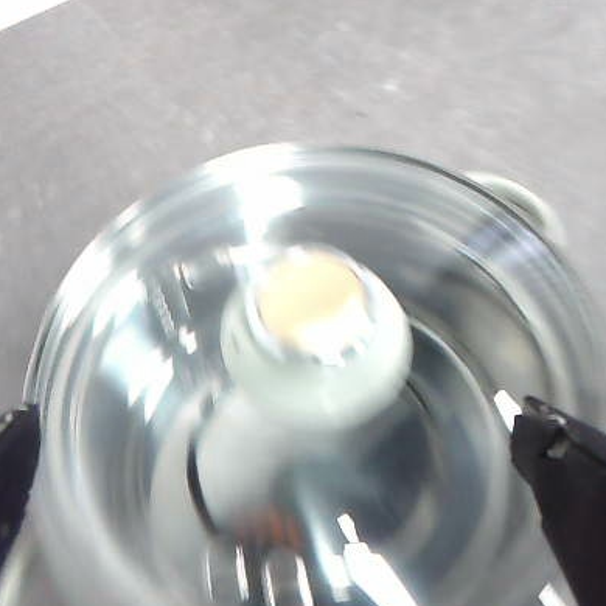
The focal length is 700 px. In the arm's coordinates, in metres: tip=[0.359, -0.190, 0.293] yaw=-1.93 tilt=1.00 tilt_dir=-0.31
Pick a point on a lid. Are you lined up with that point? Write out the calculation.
Lid: at (131, 375)
Spot straight below the gripper: below the picture
Offset right in the picture: about -0.085 m
Offset up in the picture: about 0.106 m
Picture right, in the arm's axes = (cos(yaw), sin(yaw)) = (cos(-1.93), sin(-1.93)) = (-0.352, -0.936)
Picture up, in the arm's axes = (-sin(yaw), cos(yaw)) = (0.936, -0.352)
Move = offset right * picture right + offset up * picture up = -0.085 * (-0.352, -0.936) + 0.106 * (0.936, -0.352) = (0.129, 0.042) m
Target = tip + move = (0.359, -0.190) + (0.129, 0.042) = (0.488, -0.148) m
Distance to move = sqrt(0.129^2 + 0.042^2) = 0.136 m
Lined up (within 0.02 m)? 0.136 >= 0.02, so no
